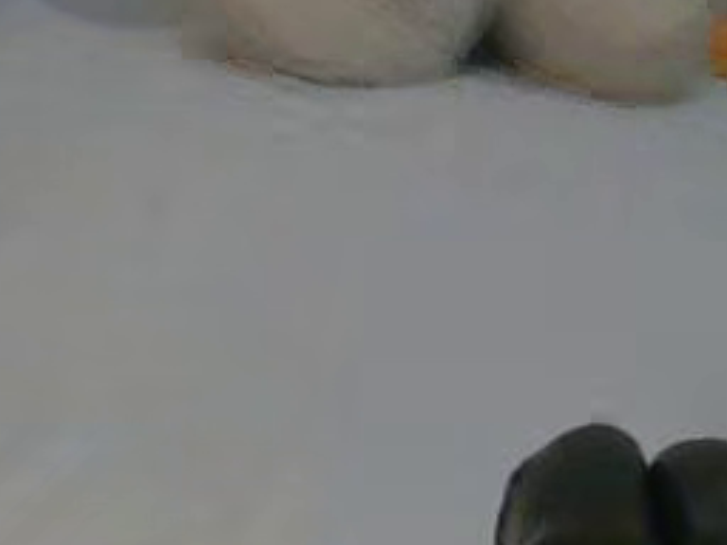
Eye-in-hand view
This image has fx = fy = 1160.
measured depth of pixel column 427, row 100: 100.0 centimetres
camera range to pixel column 205, row 529: 43.9 centimetres
greater camera distance (pixel column 126, row 239, pixel column 225, row 330): Pixel column 126, row 239
Euclidean distance pixel column 254, row 398 to pixel column 117, row 398: 5.7 centimetres
pixel column 427, row 100 distance from pixel column 225, row 330: 45.7 centimetres
pixel column 117, row 398 depth (from camera): 52.3 centimetres
